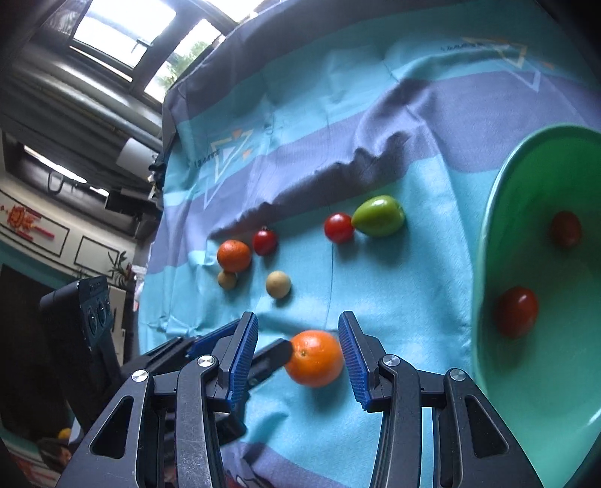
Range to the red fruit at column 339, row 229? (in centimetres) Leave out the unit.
20.1
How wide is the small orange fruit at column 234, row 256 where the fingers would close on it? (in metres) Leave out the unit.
0.043
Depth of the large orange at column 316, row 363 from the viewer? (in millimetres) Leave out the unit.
146
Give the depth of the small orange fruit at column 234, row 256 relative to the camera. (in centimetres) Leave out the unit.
26.3
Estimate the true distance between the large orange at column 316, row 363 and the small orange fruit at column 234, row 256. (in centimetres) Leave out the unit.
16.3
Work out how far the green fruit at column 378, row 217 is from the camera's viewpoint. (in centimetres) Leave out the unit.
17.0
